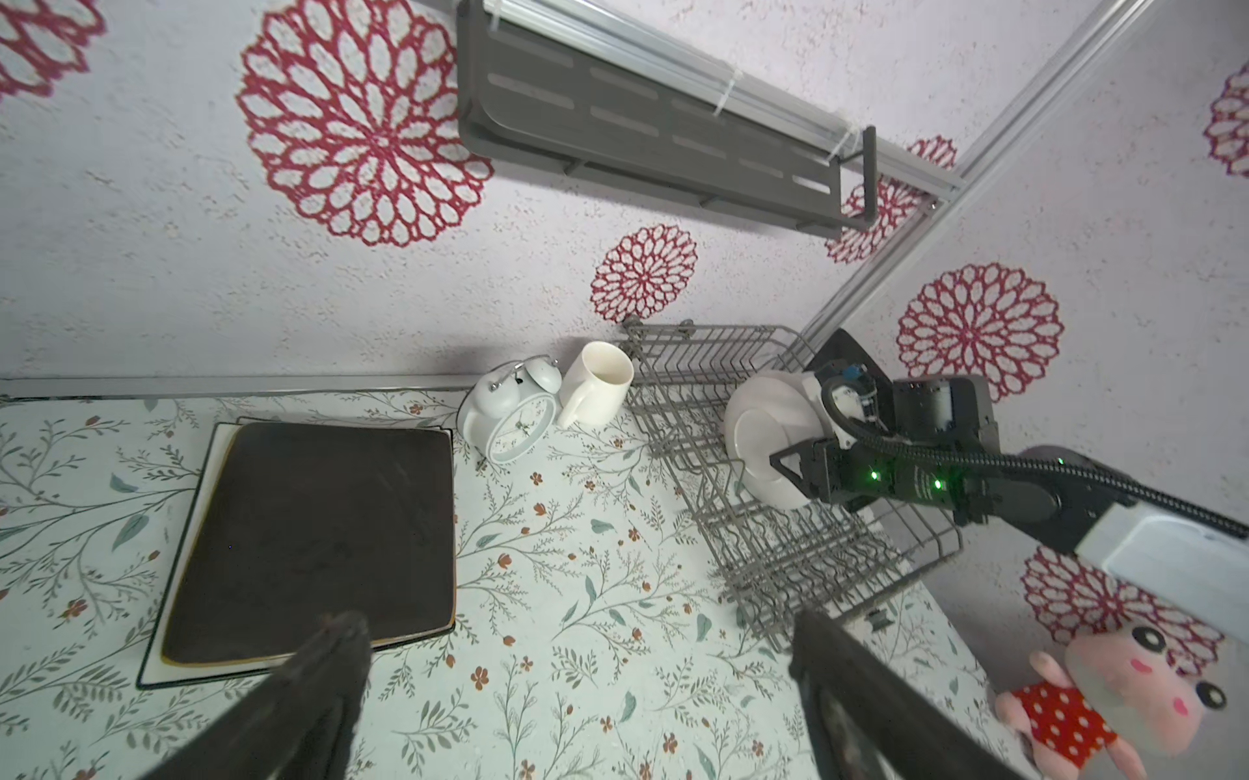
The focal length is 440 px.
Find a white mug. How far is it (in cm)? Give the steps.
Location: (596, 380)
Edges: (580, 422), (611, 345)
Size in pixels = √((611 − 580)² + (422 − 345)²) = 83 px
Real size ≈ 11.0 cm
Depth = focal length × real size ÷ size in pixels = 440 × 11.0 ÷ 83 = 58.3 cm
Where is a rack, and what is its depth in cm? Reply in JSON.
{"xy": [817, 556], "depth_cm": 63.6}
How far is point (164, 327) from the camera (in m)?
0.427
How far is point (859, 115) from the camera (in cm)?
51.6
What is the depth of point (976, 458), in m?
0.378
